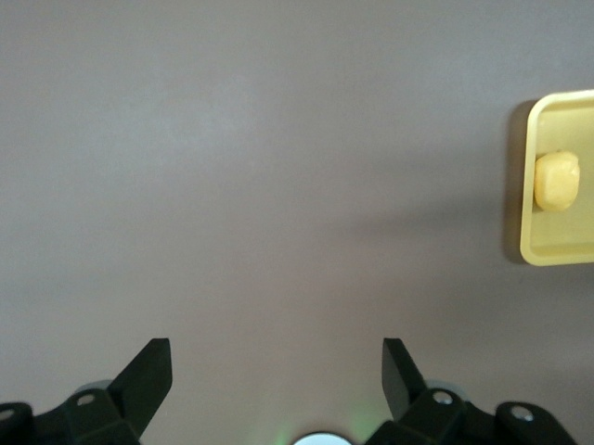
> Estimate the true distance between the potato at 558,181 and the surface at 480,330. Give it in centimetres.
Approx. 27 cm.
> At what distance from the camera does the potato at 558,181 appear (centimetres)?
Approx. 53 cm.
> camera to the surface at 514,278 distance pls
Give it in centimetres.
Approx. 59 cm.
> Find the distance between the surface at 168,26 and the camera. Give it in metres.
Approx. 0.53 m.
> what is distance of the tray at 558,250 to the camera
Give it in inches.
Approx. 22 in.
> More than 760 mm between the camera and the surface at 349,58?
No.
